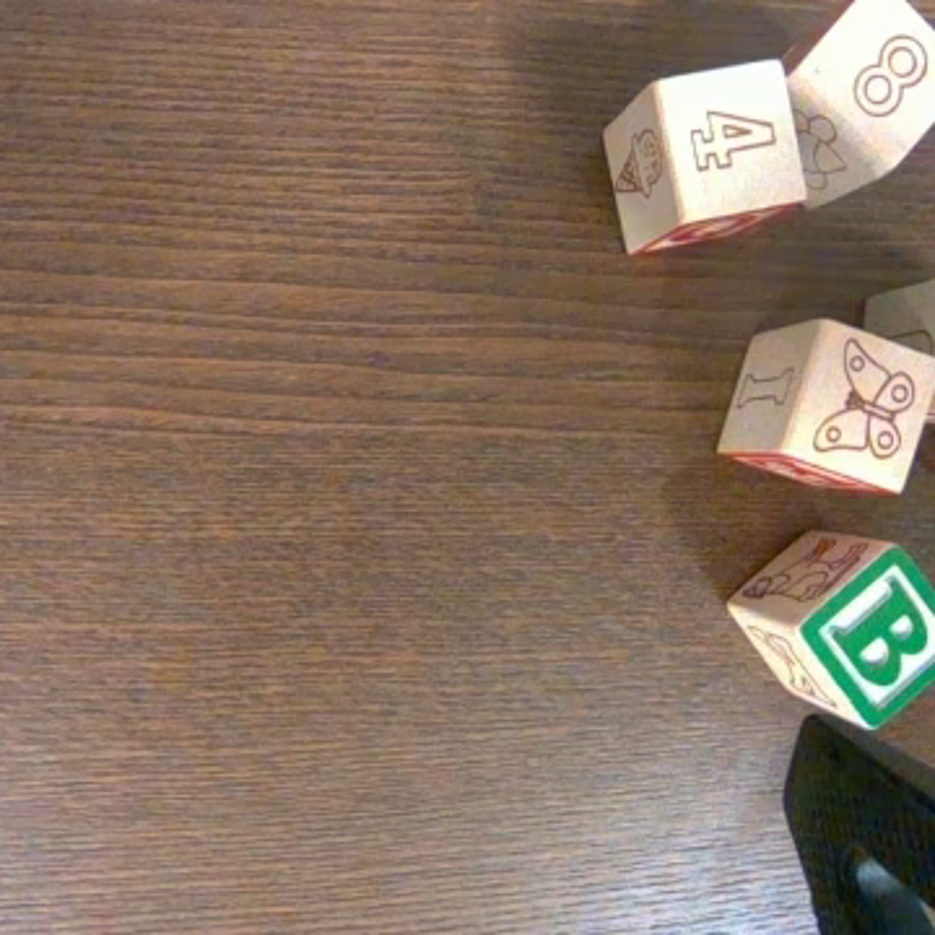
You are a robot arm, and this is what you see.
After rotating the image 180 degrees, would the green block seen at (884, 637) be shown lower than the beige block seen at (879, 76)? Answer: no
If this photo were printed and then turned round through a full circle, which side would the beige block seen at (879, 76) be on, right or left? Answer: right
